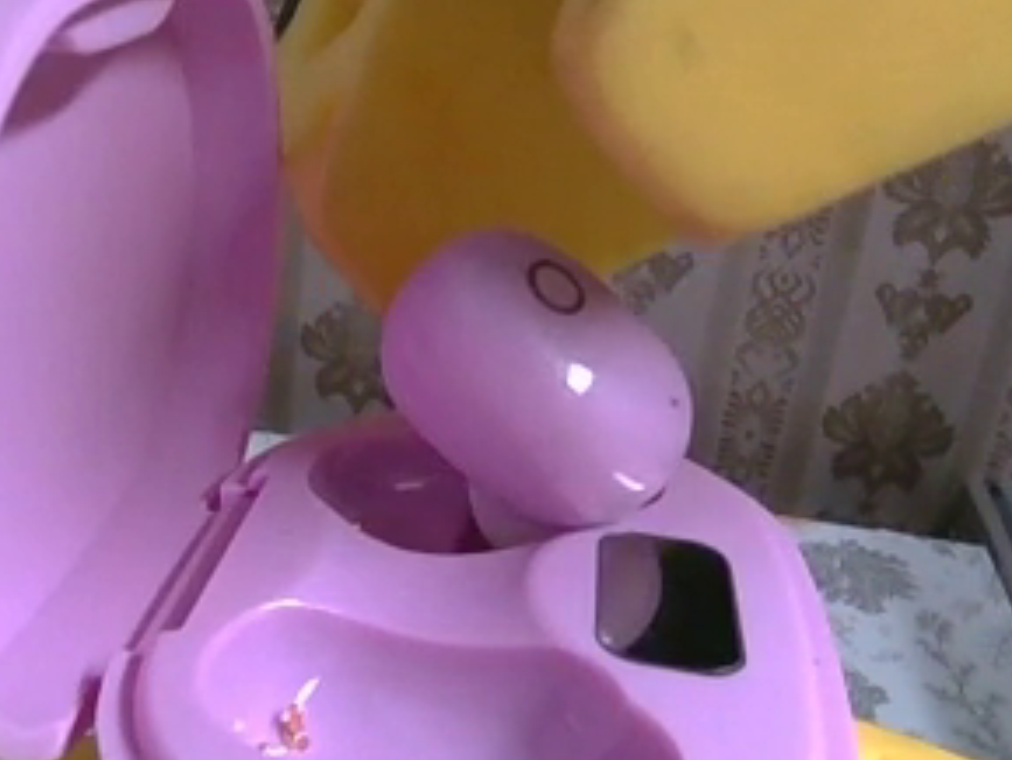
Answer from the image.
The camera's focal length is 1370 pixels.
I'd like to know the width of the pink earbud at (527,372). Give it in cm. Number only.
1.6
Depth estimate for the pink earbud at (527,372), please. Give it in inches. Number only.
3.3
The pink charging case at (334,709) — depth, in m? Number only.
0.074
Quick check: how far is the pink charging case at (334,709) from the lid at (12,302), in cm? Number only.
2.8
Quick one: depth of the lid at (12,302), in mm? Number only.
74
